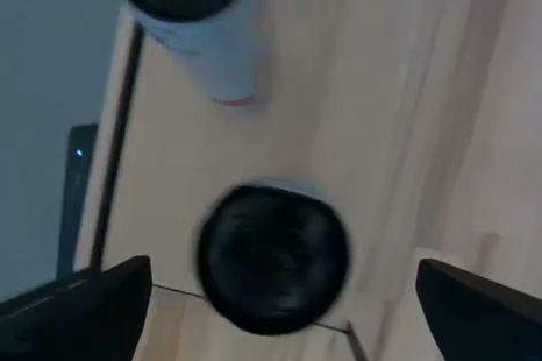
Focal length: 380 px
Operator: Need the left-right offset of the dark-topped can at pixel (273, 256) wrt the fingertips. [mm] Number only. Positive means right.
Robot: -6
